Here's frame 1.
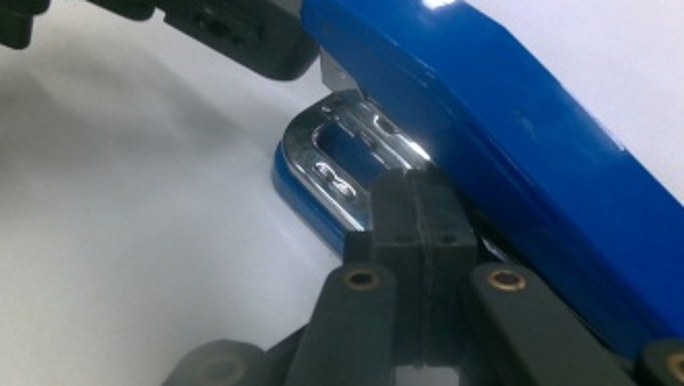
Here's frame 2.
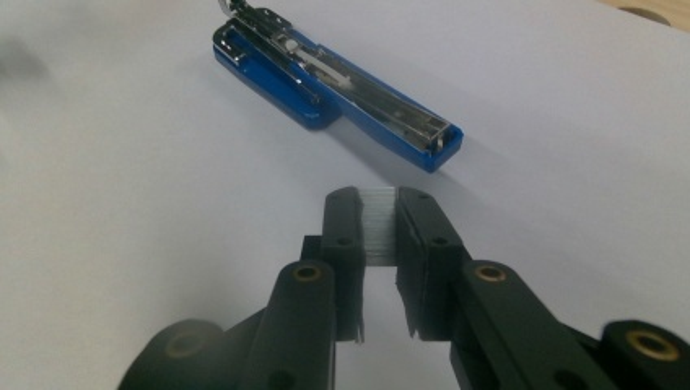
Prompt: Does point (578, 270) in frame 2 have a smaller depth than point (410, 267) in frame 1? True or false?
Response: false

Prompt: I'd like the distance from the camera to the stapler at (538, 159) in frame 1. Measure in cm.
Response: 7.8

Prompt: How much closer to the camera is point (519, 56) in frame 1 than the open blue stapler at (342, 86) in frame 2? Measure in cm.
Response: 11.3

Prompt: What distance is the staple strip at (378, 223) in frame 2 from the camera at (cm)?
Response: 10.3

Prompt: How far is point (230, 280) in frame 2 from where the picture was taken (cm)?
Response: 18.4

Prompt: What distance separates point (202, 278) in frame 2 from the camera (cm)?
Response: 18.7

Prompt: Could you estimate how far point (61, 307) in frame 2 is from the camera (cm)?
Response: 19.1

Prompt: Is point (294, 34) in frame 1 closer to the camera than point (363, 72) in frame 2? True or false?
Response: true

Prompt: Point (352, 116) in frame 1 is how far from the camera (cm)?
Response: 11.7

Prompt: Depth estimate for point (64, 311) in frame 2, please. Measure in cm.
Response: 18.9

